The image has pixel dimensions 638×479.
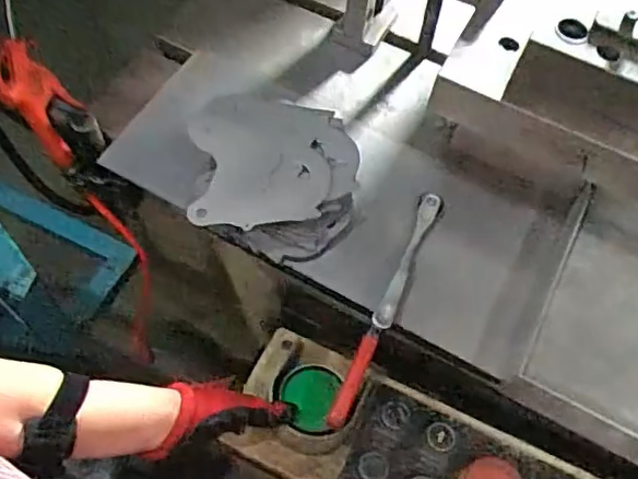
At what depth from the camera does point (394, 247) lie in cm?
75.0

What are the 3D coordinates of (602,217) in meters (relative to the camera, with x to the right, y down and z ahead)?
(0.319, -0.025, 0.716)

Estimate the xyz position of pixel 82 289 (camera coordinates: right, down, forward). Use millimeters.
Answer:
(-308, 65, 828)

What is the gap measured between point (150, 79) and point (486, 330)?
0.48m

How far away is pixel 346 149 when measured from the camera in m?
0.65

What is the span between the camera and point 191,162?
2.140 ft

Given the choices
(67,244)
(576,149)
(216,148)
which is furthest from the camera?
(67,244)

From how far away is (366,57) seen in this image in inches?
31.03

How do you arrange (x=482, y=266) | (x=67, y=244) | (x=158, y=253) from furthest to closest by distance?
(x=158, y=253) → (x=67, y=244) → (x=482, y=266)

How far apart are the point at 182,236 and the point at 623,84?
64.5 centimetres

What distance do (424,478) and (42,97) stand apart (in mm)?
551

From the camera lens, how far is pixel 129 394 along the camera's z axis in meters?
0.52

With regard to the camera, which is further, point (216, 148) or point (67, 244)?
point (67, 244)

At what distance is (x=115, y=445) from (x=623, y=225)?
566 millimetres

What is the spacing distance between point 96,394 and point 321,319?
1.793 feet

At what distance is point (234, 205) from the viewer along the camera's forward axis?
1.998 ft

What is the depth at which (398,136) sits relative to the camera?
0.74 m

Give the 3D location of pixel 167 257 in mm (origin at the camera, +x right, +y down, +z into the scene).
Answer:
(-243, 29, 1023)

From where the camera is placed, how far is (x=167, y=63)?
772mm

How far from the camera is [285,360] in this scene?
2.308 ft

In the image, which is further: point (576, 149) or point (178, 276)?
point (178, 276)

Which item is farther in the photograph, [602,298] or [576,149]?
[602,298]

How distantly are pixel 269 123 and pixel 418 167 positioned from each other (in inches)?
7.36
